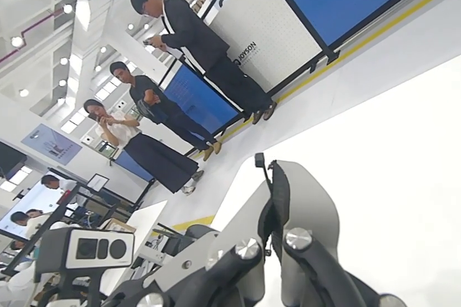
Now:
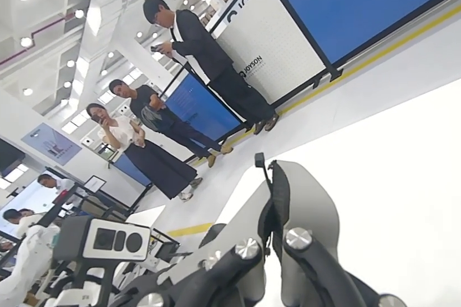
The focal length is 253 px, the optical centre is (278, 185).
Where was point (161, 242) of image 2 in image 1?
[167, 237]
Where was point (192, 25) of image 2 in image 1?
[181, 14]
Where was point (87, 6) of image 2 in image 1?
[75, 0]
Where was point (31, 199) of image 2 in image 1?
[37, 200]
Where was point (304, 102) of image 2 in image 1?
[301, 87]
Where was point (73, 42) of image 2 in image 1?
[64, 39]
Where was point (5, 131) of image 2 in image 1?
[4, 134]
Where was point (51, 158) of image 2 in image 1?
[52, 159]
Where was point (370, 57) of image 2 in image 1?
[367, 36]
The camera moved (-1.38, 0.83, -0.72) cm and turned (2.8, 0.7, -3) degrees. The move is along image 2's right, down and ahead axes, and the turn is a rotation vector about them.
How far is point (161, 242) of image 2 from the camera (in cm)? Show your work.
Match in image 1: (167, 237)
Lens distortion: small
Without the rotation = (167, 237) rotated by (-2.8, -0.7, 3) degrees = (159, 244)
Disparity in x = 159 - 161 = -2 px, too small to triangulate
Depth ≈ 253.3 cm
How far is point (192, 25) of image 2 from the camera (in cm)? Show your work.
Match in image 1: (181, 14)
Lens distortion: small
Without the rotation = (181, 14) rotated by (-2.8, -0.7, 3) degrees = (189, 26)
Disparity in x = 189 - 192 = -3 px, too small to triangulate
Depth ≈ 214.8 cm
